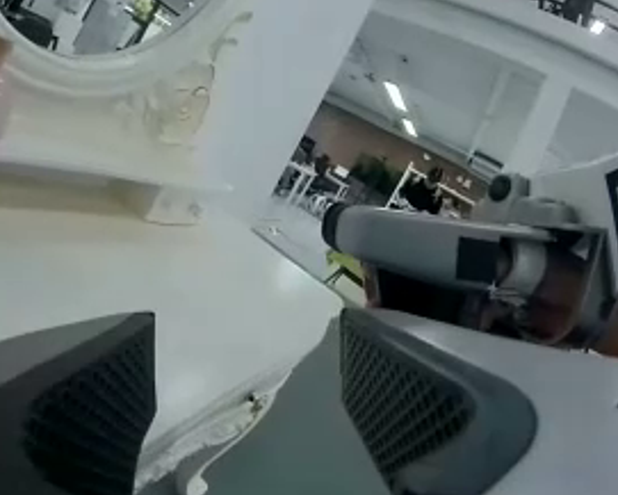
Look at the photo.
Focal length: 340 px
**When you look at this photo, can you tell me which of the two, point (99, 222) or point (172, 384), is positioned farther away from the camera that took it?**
Point (99, 222).

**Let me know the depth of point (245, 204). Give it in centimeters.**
Approx. 105.9 centimeters.

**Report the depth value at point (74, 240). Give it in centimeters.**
Approx. 37.7 centimeters.

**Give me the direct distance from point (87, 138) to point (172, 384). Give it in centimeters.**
Approx. 36.6 centimeters.

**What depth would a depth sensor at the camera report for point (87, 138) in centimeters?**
Approx. 42.8 centimeters.

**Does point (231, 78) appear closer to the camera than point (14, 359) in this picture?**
No.

